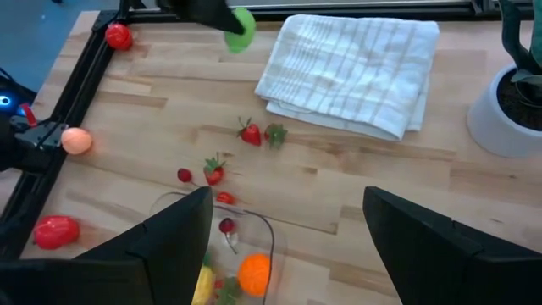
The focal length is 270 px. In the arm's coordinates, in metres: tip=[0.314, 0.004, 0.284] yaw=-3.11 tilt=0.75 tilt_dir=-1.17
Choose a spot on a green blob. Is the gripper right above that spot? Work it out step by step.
Green blob: at (246, 36)
Going straight down, the gripper lands at: (346, 231)
Error right in the image ≈ -0.113 m
Error up in the image ≈ 0.278 m
Image right, in the arm's axes = (cos(yaw), sin(yaw)) = (cos(-3.11), sin(-3.11)) = (-1.000, -0.032)
Image up, in the arm's axes = (-sin(yaw), cos(yaw)) = (0.032, -1.000)
Move = error right × image right + error up × image up = -0.113 × (-1.000, -0.032) + 0.278 × (0.032, -1.000) = (0.122, -0.274) m
Target = tip + move = (0.314, 0.004) + (0.122, -0.274) = (0.436, -0.270) m
Length of the move = √(0.122² + (-0.274)²) = 0.300 m
Lined up (within 0.02 m)? 0.300 ≥ 0.02, so no
